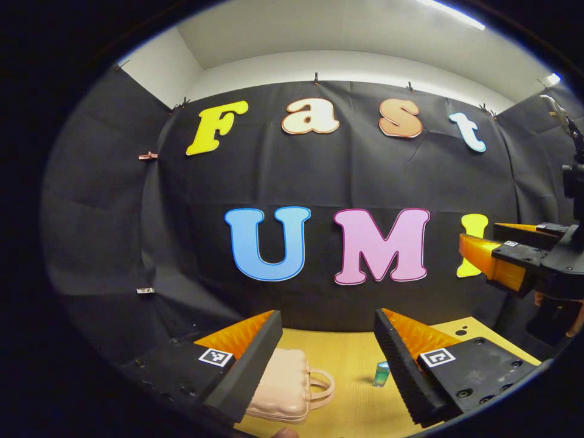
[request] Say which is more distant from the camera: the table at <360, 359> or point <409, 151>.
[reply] Point <409, 151> lies farther out.
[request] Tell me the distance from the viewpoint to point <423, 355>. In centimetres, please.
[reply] The depth is 5.3 centimetres.
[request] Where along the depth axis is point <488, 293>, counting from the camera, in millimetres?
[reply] About 508 millimetres.
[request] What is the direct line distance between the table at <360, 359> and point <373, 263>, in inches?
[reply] Straight line: 16.7 inches.
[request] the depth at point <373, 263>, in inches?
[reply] Roughly 24.8 inches.
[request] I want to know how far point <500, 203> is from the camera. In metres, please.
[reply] That's 0.514 metres.
